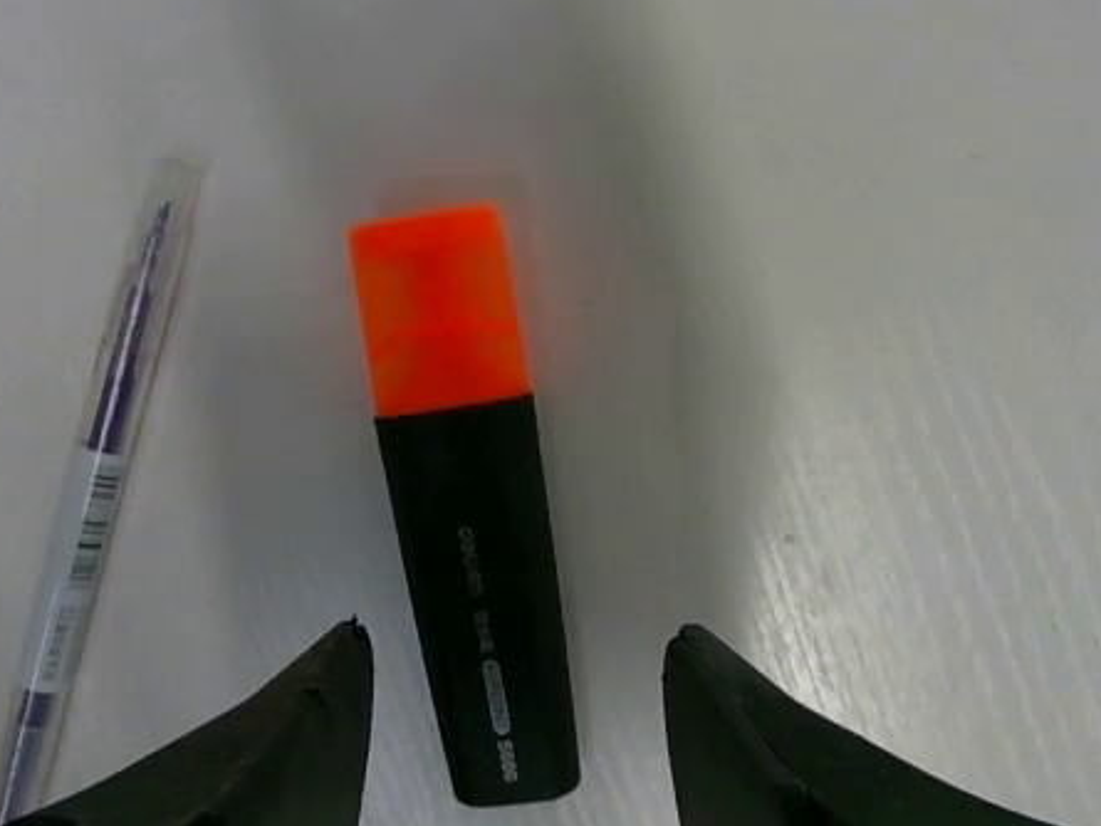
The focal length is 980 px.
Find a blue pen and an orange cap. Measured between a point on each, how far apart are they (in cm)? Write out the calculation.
Blue pen: at (147, 295), depth ≈ 17.5 cm
Orange cap: at (444, 335), depth ≈ 15.8 cm
Offset in the image plane ≈ 5.6 cm
Depth offset = 17.5 − 15.8 = 1.7 cm
Straight-line distance = √(offset in the image plane² + depth offset²) = √(5.6² + 1.7²) = 5.9 cm
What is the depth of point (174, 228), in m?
0.173
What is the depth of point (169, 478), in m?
0.180
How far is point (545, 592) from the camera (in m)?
0.170
